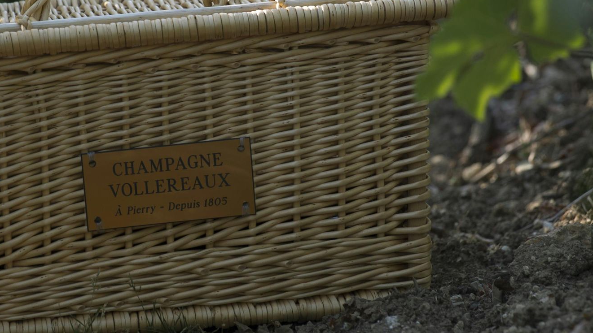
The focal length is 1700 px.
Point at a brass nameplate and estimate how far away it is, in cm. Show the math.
Position in the image: (168, 184)
Opposite edges: (85, 192), (251, 174)
Size in pixels = sqrt((251 - 85)**2 + (192 - 174)**2) = 167 px
True size ~ 12.2 cm
Depth = focal length * true size / size in pixels = 1700 * 12.2 / 167 = 124.2 cm
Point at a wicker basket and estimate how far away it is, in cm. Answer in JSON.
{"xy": [145, 86], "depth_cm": 122.7}
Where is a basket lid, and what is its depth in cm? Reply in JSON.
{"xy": [133, 9], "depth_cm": 130.6}
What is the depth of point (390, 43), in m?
1.253
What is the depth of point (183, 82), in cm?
123.1
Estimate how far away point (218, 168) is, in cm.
124.3
